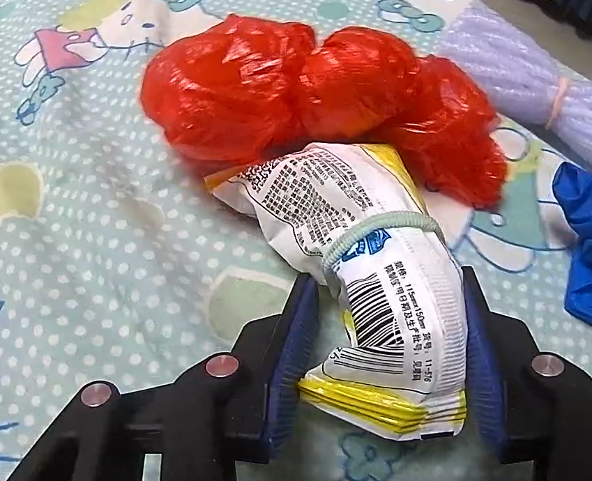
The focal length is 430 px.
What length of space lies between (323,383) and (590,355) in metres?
0.109

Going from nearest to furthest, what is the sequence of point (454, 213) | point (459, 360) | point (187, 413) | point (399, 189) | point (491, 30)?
point (187, 413)
point (459, 360)
point (399, 189)
point (454, 213)
point (491, 30)

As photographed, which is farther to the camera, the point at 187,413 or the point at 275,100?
the point at 275,100

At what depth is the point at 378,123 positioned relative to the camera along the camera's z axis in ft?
0.469

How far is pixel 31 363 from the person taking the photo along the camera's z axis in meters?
0.113

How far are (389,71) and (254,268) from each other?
7.9 centimetres

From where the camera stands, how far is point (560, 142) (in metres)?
0.188

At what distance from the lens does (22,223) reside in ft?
0.446

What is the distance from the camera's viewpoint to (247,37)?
12.9 centimetres

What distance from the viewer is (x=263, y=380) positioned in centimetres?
8.2

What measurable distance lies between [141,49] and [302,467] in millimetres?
191

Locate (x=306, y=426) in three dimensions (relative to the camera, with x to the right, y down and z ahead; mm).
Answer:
(1, 52, 112)

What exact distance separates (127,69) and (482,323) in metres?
0.182

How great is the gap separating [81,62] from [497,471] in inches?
9.53

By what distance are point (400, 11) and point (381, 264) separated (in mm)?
216

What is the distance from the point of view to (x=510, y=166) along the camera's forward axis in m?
0.183

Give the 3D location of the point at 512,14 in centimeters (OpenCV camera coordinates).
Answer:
(90.3, -96.1, 147.9)

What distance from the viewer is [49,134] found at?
0.157 meters

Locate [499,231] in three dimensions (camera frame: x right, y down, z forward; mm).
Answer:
(82, -3, 161)

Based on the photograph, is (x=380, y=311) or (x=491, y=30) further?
(x=491, y=30)

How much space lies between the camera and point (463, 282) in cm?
10.6

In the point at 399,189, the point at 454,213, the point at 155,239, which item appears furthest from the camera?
the point at 454,213

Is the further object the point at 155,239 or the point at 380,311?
the point at 155,239
